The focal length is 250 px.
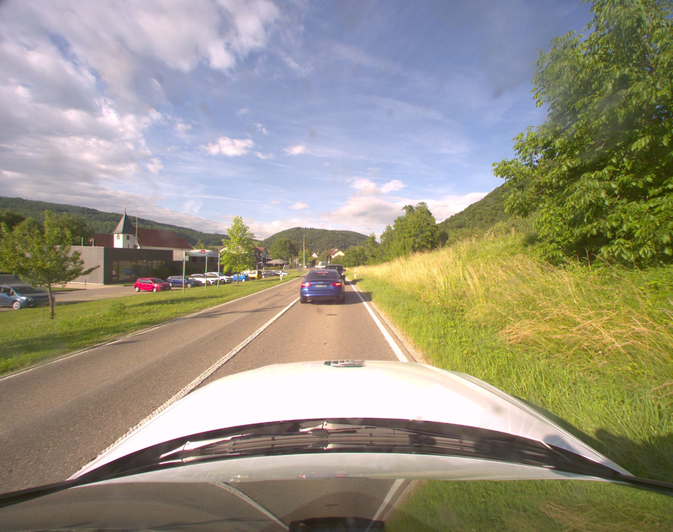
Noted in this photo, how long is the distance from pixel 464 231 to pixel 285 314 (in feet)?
223

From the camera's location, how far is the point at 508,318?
5.17m

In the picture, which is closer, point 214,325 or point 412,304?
point 214,325

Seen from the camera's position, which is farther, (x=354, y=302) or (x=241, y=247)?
(x=241, y=247)

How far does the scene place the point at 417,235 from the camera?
115 feet

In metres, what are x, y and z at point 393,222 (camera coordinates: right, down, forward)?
(8.48, -6.78, 40.86)

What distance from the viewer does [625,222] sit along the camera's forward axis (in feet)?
16.9

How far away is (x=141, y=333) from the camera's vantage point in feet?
19.3

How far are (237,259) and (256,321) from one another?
79.0ft

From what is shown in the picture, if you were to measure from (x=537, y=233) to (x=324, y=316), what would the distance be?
22.1ft

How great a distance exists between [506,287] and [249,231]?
27829mm

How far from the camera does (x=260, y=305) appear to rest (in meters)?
9.61

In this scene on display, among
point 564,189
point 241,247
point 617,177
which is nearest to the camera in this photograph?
point 617,177

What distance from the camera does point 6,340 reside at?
21.5 feet

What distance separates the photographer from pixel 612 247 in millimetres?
5472

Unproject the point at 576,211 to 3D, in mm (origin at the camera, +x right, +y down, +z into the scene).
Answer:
(5360, -1185, 5737)

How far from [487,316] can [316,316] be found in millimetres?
4554

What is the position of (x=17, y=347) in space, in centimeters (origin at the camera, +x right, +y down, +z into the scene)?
(-747, 189, 582)

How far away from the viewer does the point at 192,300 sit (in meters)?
13.8

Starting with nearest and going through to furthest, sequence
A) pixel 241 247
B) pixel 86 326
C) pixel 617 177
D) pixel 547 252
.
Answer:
pixel 617 177 < pixel 547 252 < pixel 86 326 < pixel 241 247

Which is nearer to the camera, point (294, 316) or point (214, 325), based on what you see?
point (214, 325)

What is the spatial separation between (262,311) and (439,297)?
6180 mm

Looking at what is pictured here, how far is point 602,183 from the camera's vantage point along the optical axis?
5170 millimetres
